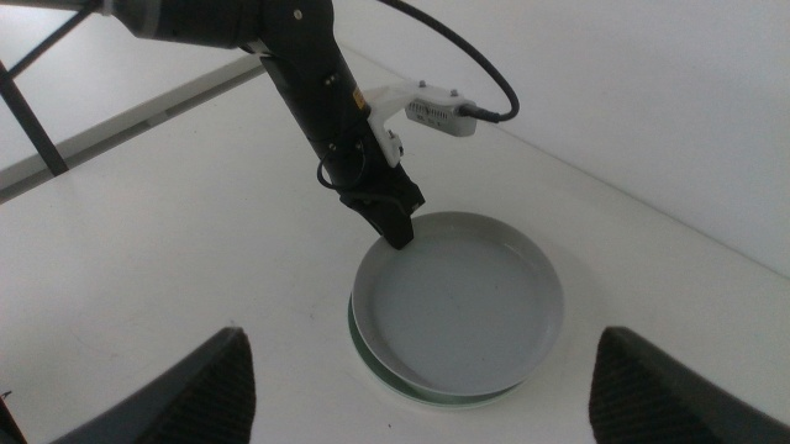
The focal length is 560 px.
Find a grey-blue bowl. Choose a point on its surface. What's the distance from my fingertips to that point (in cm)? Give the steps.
Where the fingertips would meet: at (426, 369), depth: about 11.9 cm
Grey-blue bowl: at (463, 302), depth: about 54.2 cm
Forward = object depth - fingertip depth = 54.2 - 11.9 = 42.3 cm
Right of the fingertips: about 6.0 cm
Down from the fingertips: about 4.8 cm
Total distance = sqrt(forward^2 + right^2 + down^2) = sqrt(42.3^2 + 6.0^2 + 4.8^2) = 43.0 cm
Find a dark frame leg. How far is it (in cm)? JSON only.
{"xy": [31, 117], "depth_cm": 63.1}
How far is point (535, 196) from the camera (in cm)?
64.9
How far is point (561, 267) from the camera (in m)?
0.578
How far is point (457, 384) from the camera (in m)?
0.487
